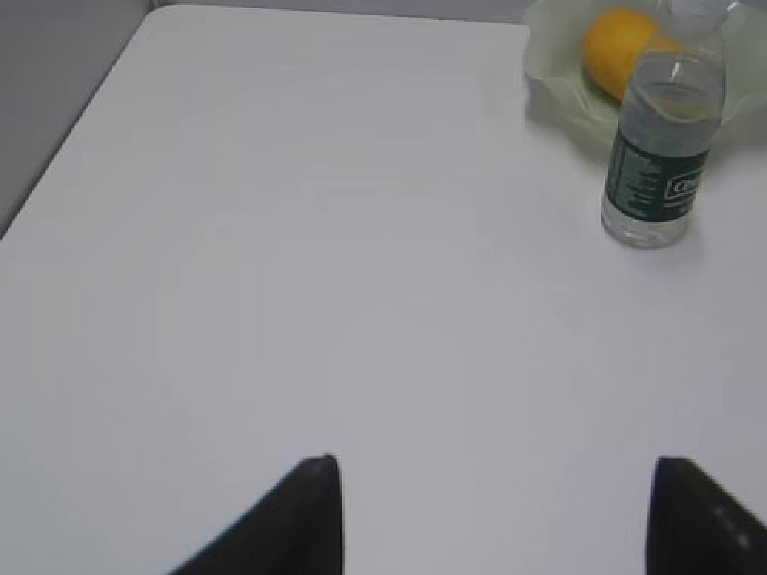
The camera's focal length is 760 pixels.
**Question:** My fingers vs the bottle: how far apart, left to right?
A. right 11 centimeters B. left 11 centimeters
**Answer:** A.

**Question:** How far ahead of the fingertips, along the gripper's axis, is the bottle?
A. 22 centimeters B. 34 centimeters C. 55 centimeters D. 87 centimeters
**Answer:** B.

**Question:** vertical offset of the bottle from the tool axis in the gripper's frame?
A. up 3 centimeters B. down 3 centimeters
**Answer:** A.

